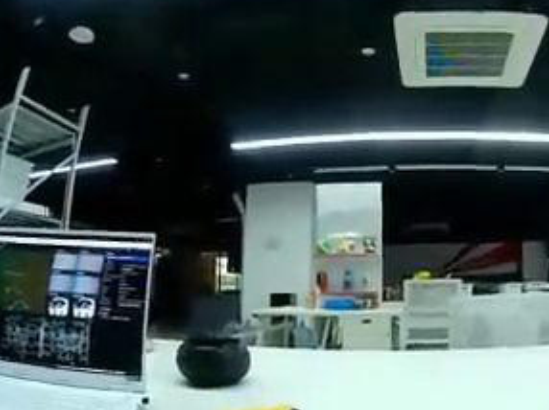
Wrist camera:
Relative to the camera, the spot at (377,129) is deeper than the dark round pot at (214,359) by 3.34 metres.
The z-distance from the camera to the spot at (304,167) is 5.50 metres.
The z-distance from the camera to the spot at (400,251) is 5.16 metres.
The spot at (517,23) has a depth from the camera of 1.94 metres.
The dark round pot at (214,359) and the spot at (434,83) are 2.78 metres apart.
The real-world distance between the spot at (352,150) and the spot at (304,167) is approximately 0.86 metres.
